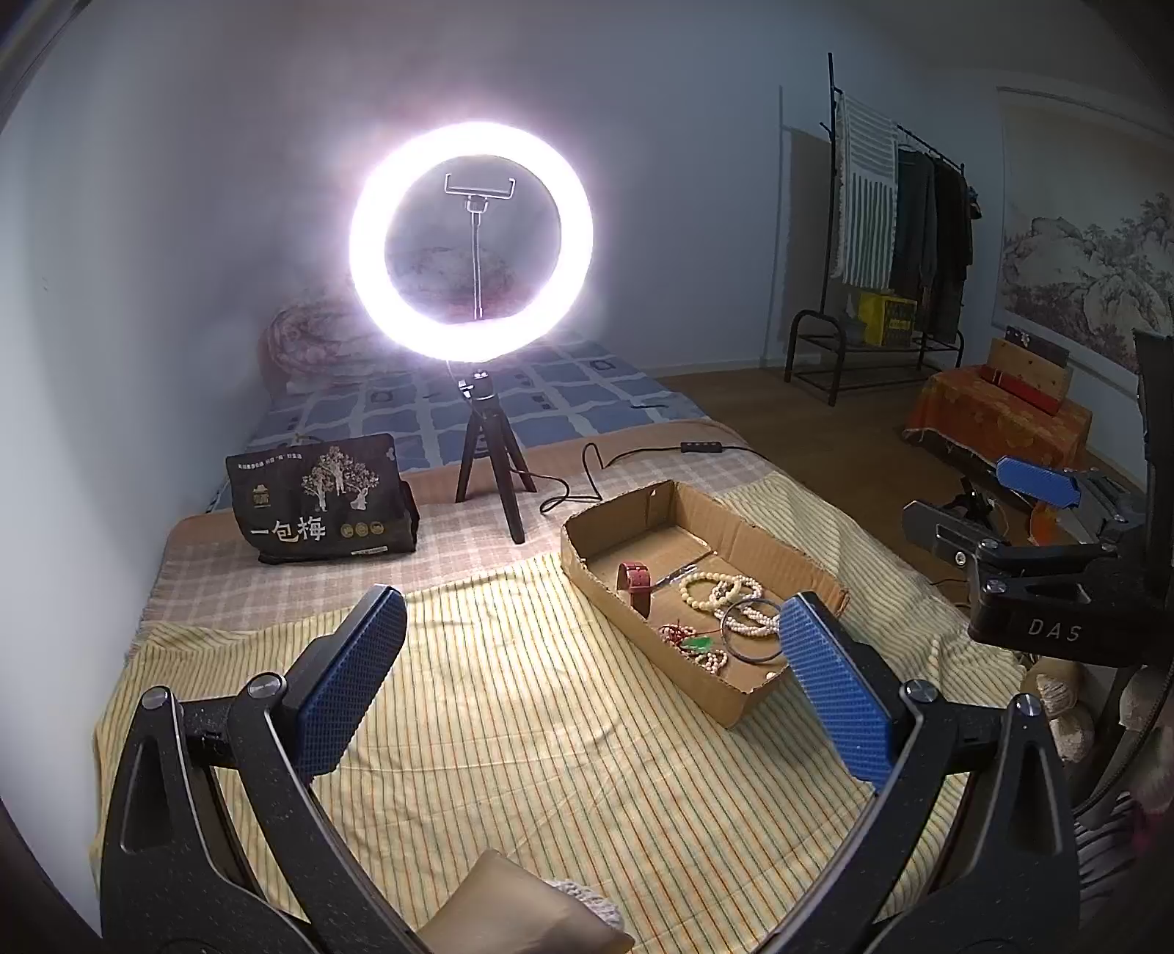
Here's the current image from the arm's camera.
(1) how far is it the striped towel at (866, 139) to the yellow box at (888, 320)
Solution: 94.7 cm
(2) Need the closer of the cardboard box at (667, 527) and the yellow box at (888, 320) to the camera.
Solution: The cardboard box
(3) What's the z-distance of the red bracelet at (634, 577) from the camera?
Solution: 40.0 cm
